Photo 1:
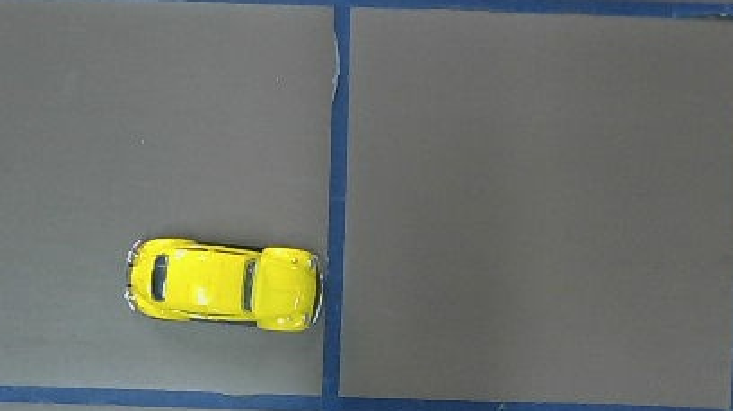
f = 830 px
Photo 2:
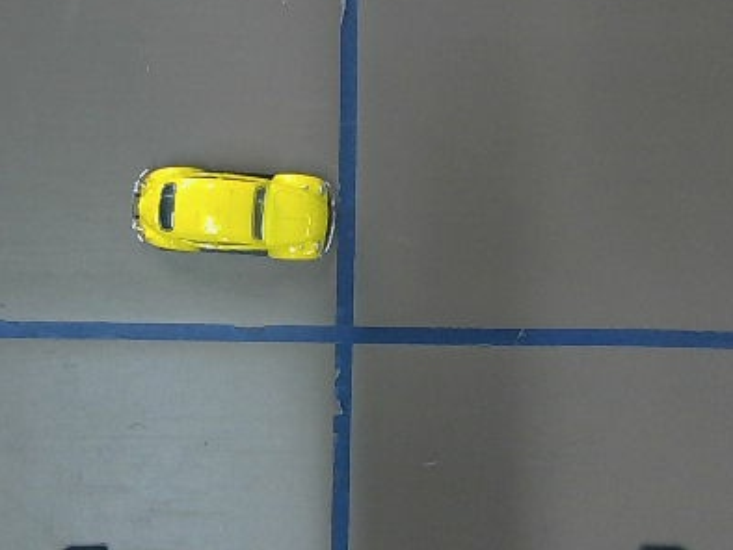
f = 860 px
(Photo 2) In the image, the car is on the left.
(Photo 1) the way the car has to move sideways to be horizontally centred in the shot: right.
